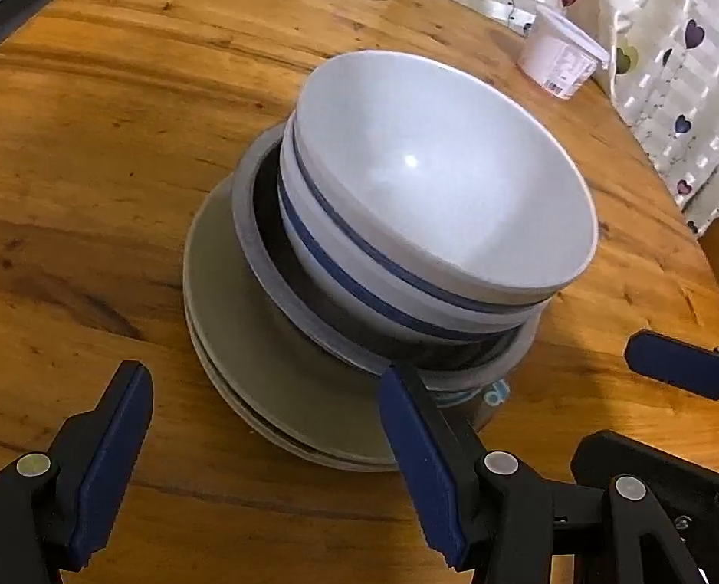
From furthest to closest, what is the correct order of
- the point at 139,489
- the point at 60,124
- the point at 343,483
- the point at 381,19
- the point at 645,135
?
the point at 645,135, the point at 381,19, the point at 60,124, the point at 343,483, the point at 139,489

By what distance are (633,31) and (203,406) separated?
37.51 inches

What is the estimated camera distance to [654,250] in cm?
42.1

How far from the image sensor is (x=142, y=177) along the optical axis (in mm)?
213

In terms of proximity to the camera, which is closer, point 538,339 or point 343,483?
point 343,483

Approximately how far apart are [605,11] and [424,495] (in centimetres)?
82.8

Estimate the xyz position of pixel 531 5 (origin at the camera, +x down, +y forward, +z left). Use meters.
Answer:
(-0.490, 0.692, -0.336)

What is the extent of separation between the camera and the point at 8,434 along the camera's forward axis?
12.8 cm

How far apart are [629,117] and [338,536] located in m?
0.983

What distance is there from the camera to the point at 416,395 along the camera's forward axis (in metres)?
0.106

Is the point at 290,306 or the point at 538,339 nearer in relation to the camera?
the point at 290,306

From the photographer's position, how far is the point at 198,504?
0.149 m

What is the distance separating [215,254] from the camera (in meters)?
0.168

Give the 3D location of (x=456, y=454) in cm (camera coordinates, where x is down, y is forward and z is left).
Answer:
(3.2, 8.8, -2.0)

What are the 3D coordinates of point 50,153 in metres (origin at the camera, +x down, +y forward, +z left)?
(-0.070, 0.196, 0.157)

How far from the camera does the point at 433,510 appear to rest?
0.083m

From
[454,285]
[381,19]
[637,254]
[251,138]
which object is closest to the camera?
[454,285]

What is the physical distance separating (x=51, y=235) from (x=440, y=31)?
19.90 inches

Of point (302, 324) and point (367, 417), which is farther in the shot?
point (367, 417)

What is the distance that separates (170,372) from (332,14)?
15.58 inches

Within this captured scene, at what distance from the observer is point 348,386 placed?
6.40 inches

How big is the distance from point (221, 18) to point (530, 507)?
1.296 feet

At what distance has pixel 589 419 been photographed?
25.2cm
